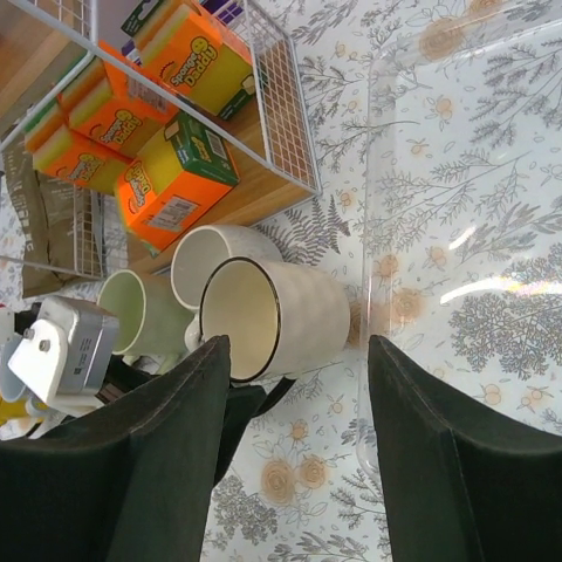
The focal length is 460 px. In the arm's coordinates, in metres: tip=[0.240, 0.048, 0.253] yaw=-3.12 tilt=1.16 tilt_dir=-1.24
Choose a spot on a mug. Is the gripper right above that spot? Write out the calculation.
Mug: at (282, 313)
Going straight down, the gripper lands at: (486, 362)
Offset right in the image ≈ -0.092 m
Offset up in the image ≈ 0.029 m
Image right, in the arm's axes = (cos(yaw), sin(yaw)) = (cos(-3.12), sin(-3.12)) = (-1.000, -0.022)
Image up, in the arm's axes = (-sin(yaw), cos(yaw)) = (0.022, -1.000)
Move = offset right * image right + offset up * image up = -0.092 * (-1.000, -0.022) + 0.029 * (0.022, -1.000) = (0.093, -0.027) m
New position = tip + move = (0.240, 0.048) + (0.093, -0.027) = (0.333, 0.021) m
Distance to move = sqrt(0.093^2 + (-0.027)^2) = 0.097 m
Lined up (within 0.02 m)? 0.097 >= 0.02, so no
